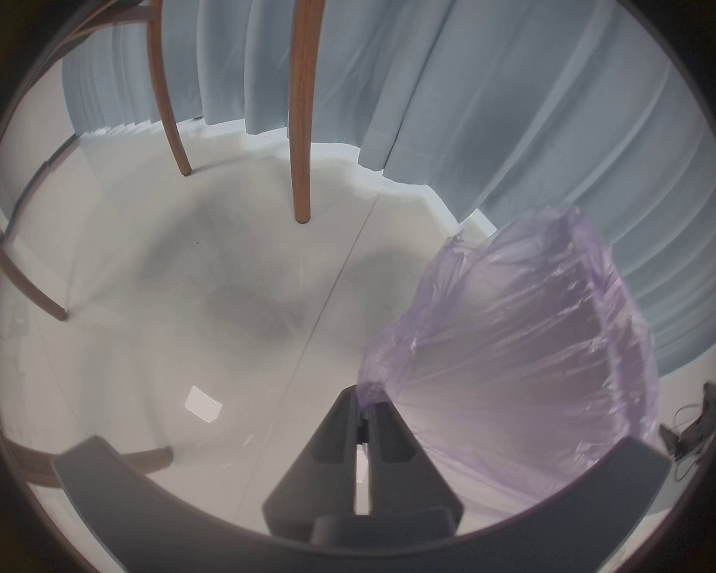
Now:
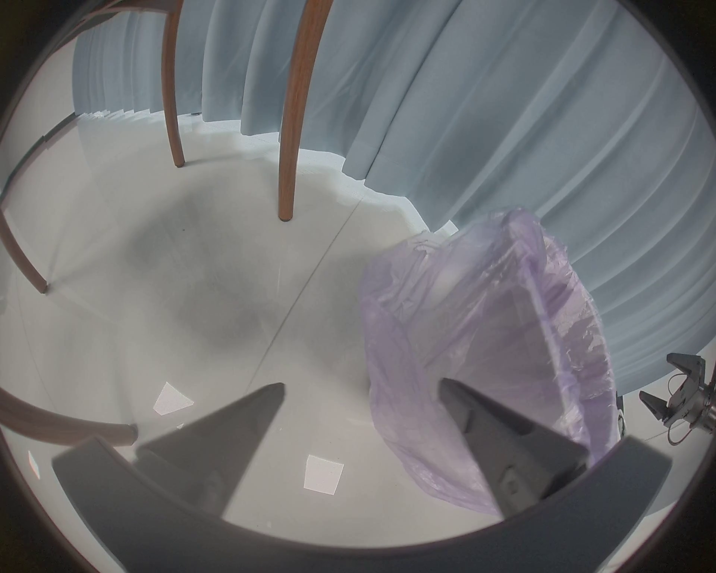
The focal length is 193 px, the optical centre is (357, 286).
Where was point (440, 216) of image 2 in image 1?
[468, 205]
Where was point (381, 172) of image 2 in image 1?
[400, 160]
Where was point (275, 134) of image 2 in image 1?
[283, 130]
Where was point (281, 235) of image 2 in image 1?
[301, 238]
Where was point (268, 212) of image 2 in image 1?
[284, 214]
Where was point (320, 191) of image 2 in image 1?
[336, 187]
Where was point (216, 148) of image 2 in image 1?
[222, 152]
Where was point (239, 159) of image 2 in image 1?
[247, 161]
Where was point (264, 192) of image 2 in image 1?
[277, 194]
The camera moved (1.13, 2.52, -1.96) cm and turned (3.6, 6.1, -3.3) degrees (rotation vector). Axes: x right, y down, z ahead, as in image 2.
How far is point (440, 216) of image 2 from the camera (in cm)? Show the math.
Match in image 1: (468, 205)
Lens distortion: too large to triangulate
Estimated depth: about 41.2 cm
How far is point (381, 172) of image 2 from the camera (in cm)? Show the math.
Match in image 1: (400, 160)
Lens distortion: too large to triangulate
Estimated depth: about 40.3 cm
